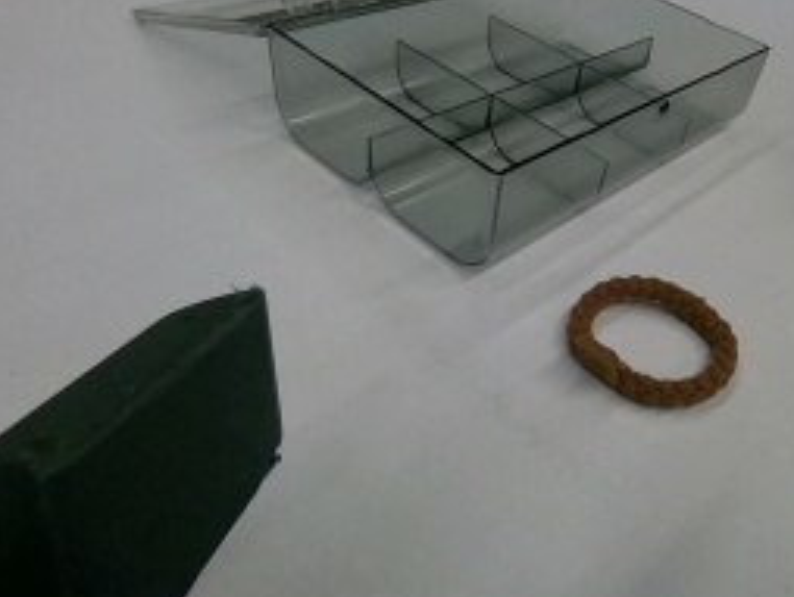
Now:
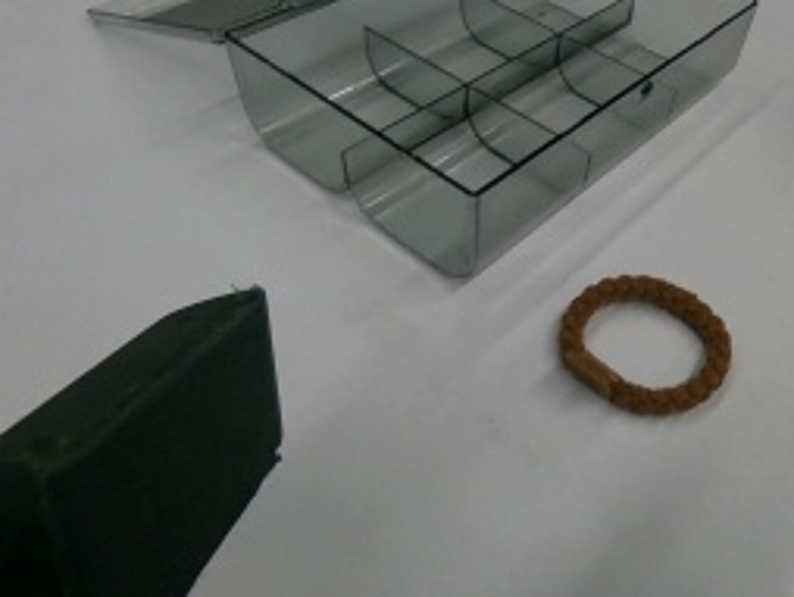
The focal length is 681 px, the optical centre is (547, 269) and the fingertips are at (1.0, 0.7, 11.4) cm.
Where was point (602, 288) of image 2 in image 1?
[613, 285]
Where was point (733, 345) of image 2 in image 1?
[739, 348]
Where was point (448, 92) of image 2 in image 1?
[474, 99]
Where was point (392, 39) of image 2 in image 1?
[423, 53]
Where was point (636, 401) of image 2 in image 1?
[642, 390]
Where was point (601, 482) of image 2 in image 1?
[605, 465]
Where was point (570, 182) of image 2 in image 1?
[584, 192]
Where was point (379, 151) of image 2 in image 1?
[406, 144]
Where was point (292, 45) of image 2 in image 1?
[329, 47]
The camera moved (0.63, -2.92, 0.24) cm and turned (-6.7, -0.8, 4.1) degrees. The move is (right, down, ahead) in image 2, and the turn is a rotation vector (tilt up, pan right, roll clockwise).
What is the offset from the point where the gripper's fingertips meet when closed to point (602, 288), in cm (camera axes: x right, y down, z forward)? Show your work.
Match in image 1: (613, 285)
Lens distortion: small
Without the rotation = (613, 285) rotated by (6.7, 0.8, -4.1) degrees = (621, 200)
Disparity in y = 200 - 288 = -88 px
Pixels from centre = 200 - 269 = -69 px
Depth = (focal length * move down - pixels from centre * move ahead) / disparity = (681 * (-2.92) - (-69) * 0.24) / (-88) = (-1988.52 - (-16.56)) / (-88) = -1971.96 / (-88) = 22.4 cm
Right of the camera = (x - centre x) * depth / focal length = (602 - 547) * 22.4 / 681 = 1.8 cm
Down from the camera = (y - centre y) * depth / focal length = (288 - 269) * 22.4 / 681 = 0.6 cm
From the fingertips = (right, down, depth) - fingertips = (1.8, 0.6, 22.4) - (1.0, 0.7, 11.4) = (0.8, -0.1, 11.0) cm
Between the fingers? no
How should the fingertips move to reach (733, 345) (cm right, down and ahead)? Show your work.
Match in image 1: (739, 348)
Lens distortion: small
Without the rotation = (739, 348) rotated by (6.7, 0.8, -4.1) degrees = (751, 254)
Disparity in y = 254 - 345 = -91 px
Pixels from centre = 254 - 269 = -15 px
Depth = (focal length * move down - pixels from centre * move ahead) / disparity = (681 * (-2.92) - (-15) * 0.24) / (-91) = (-1988.52 - (-3.6)) / (-91) = -1984.92 / (-91) = 21.8 cm
Right of the camera = (x - centre x) * depth / focal length = (733 - 547) * 21.8 / 681 = 6.0 cm
Down from the camera = (y - centre y) * depth / focal length = (345 - 269) * 21.8 / 681 = 2.4 cm
From the fingertips = (right, down, depth) - fingertips = (6.0, 2.4, 21.8) - (1.0, 0.7, 11.4) = (5.0, 1.7, 10.4) cm
Between the fingers? no
